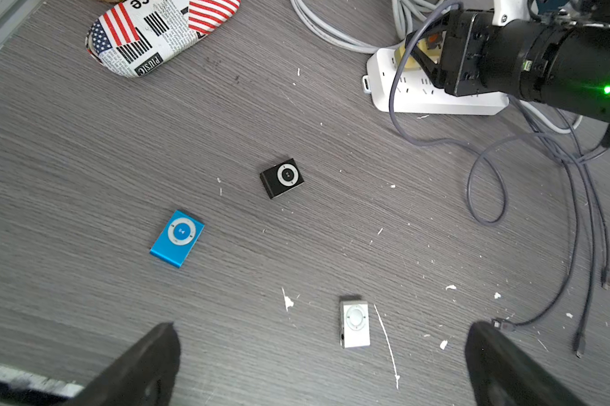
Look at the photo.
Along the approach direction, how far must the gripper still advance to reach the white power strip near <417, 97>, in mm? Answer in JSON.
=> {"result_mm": 322}
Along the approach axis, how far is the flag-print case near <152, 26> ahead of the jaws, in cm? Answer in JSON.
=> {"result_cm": 24.7}
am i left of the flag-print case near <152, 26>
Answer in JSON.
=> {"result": false}
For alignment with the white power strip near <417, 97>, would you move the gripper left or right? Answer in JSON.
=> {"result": "right"}
